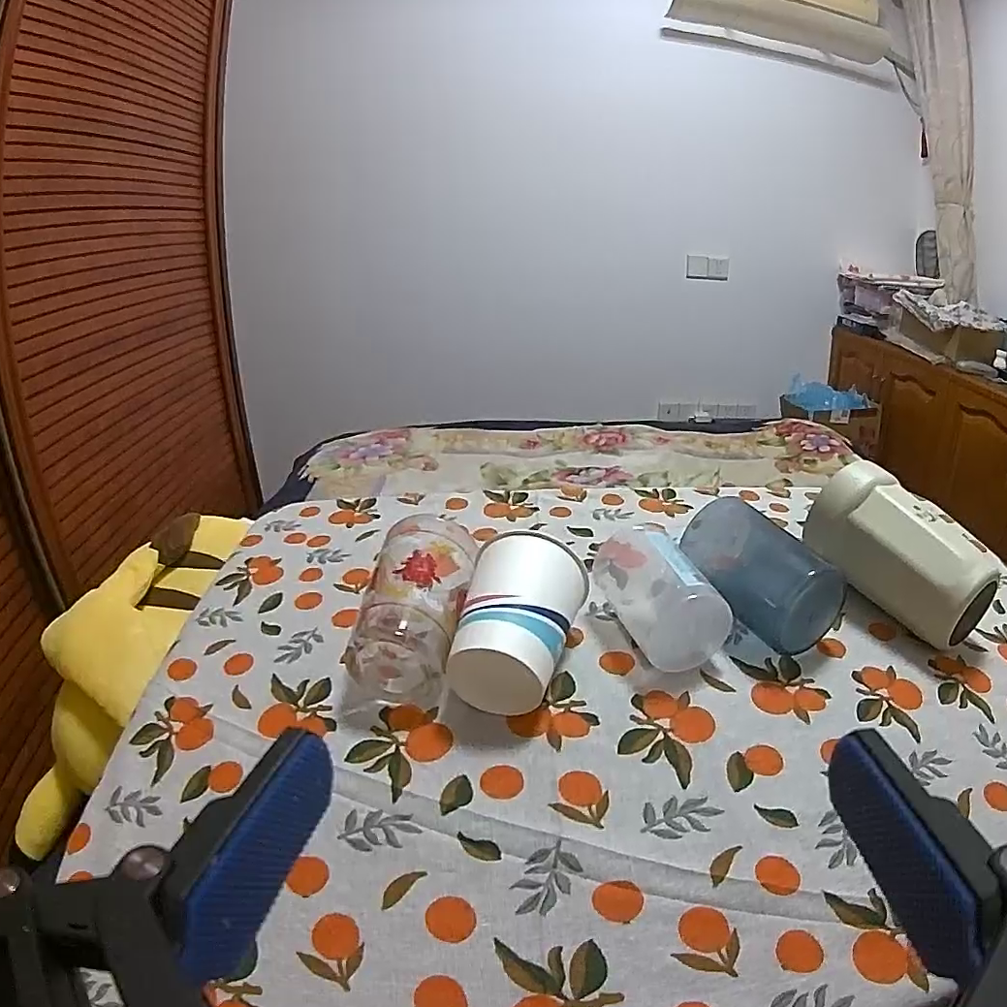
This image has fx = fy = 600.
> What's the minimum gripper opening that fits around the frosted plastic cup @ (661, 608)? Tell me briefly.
Something like 2.2 inches.
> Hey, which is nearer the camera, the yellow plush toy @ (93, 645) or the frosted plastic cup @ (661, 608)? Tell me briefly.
the frosted plastic cup
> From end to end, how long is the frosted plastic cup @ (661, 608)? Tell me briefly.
I'd say 3.8 inches.
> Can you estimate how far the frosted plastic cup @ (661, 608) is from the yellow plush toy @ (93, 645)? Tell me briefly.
It's about 20.4 inches.
